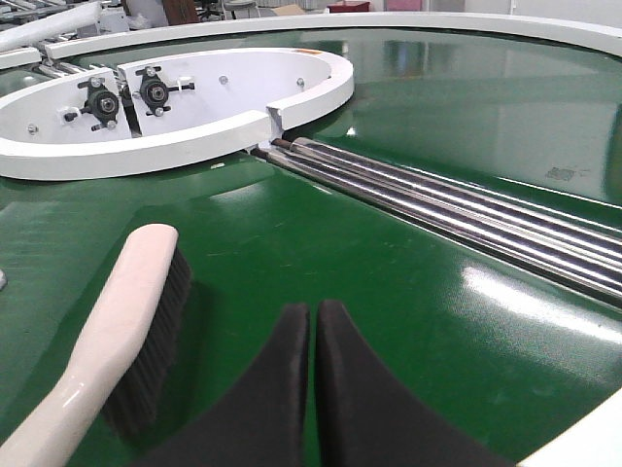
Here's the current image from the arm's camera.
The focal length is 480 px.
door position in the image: Door not visible.
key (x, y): Not in the image.
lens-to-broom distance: 27.9 cm.
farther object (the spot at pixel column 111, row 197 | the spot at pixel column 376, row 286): The spot at pixel column 111, row 197.
